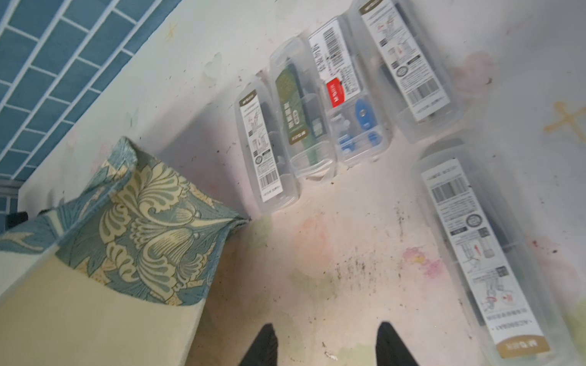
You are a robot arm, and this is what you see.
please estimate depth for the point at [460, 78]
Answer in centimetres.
18.0 cm
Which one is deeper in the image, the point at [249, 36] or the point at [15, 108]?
the point at [15, 108]
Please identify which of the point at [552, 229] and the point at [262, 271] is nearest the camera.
the point at [552, 229]
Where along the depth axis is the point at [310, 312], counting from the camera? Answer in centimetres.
22.3 cm
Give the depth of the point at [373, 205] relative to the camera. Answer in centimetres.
20.5 cm
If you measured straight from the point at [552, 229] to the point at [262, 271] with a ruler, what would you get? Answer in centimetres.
22.7 cm
